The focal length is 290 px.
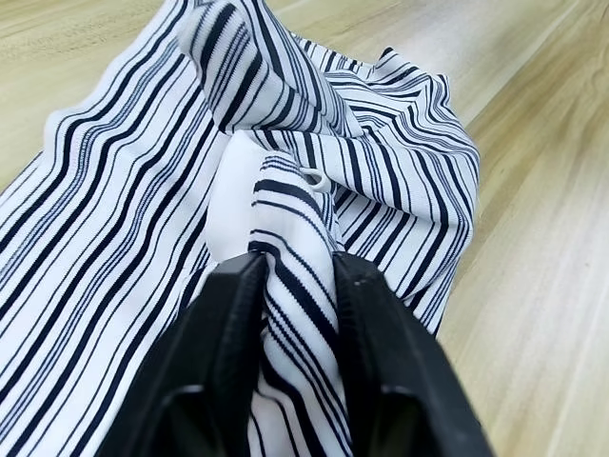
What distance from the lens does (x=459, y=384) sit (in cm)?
5.3

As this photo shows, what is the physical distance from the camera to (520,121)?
0.778 feet

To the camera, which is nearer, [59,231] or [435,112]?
[59,231]

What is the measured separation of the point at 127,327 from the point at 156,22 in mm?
192

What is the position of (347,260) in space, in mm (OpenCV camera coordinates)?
(11, 4, 78)

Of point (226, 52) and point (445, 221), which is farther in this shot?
point (445, 221)

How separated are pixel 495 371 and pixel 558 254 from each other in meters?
0.098

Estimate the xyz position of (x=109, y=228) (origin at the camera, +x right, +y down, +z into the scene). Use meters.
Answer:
(-0.089, -0.007, 0.129)

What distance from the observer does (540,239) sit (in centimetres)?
18.9

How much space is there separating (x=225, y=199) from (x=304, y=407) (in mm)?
79

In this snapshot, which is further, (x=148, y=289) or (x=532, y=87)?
(x=532, y=87)

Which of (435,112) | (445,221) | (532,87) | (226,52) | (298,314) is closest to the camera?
(298,314)

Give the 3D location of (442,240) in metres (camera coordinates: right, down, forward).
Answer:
(0.065, -0.002, 0.138)

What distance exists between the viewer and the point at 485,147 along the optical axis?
0.213 metres

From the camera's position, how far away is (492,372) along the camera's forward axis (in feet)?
0.477

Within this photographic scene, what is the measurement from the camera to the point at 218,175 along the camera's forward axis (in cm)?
11.8

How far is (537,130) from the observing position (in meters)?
0.238

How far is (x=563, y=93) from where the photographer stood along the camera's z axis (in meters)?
0.274

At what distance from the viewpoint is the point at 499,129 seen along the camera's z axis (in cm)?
22.5

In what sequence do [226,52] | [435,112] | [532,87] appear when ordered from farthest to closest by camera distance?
[532,87], [435,112], [226,52]

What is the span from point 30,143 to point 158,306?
0.338ft

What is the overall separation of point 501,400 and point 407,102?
0.581 ft
